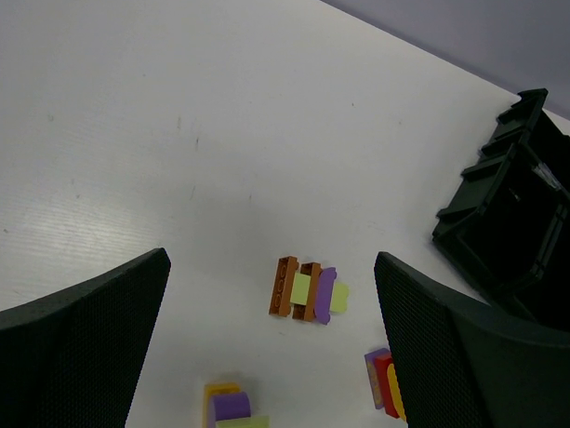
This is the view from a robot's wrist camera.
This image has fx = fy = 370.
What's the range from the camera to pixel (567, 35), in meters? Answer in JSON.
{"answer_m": 0.524}
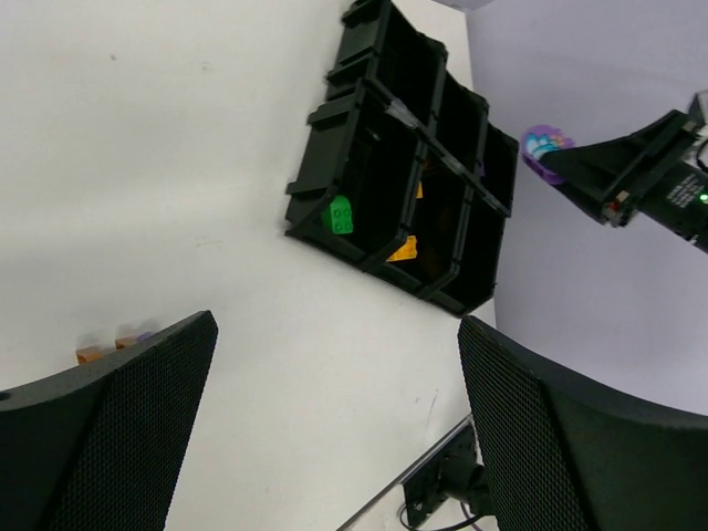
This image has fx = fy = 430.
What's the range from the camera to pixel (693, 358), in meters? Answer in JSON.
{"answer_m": 0.668}
